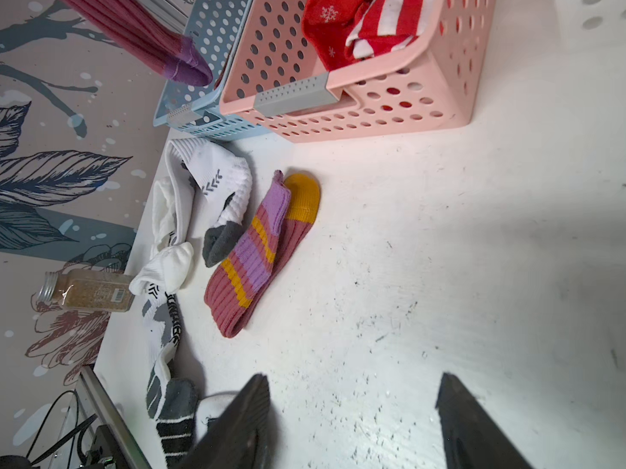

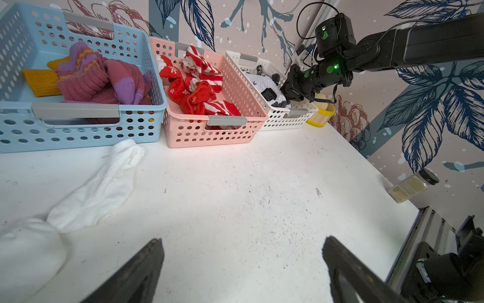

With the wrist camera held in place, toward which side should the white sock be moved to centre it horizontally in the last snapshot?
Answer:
Right.
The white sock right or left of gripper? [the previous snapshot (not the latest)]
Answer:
Left.
